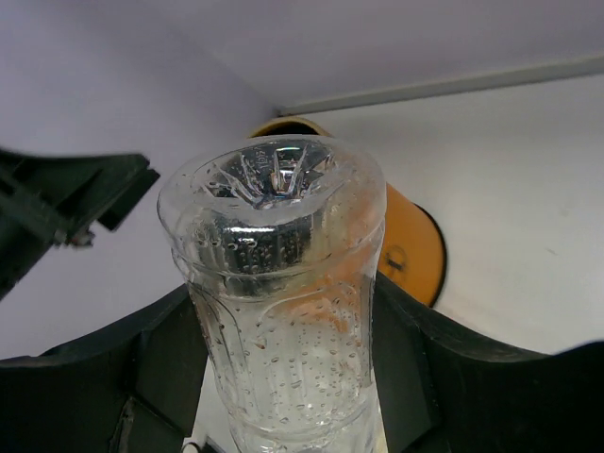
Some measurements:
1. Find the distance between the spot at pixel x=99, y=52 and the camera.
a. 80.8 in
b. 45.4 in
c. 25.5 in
c. 25.5 in
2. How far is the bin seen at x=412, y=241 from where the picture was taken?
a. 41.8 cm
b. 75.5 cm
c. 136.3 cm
a. 41.8 cm
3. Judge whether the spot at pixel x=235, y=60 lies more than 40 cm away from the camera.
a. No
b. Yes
b. Yes
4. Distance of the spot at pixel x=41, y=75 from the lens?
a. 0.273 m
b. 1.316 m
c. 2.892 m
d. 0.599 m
d. 0.599 m
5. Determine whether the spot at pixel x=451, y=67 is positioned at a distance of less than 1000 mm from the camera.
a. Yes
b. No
a. Yes
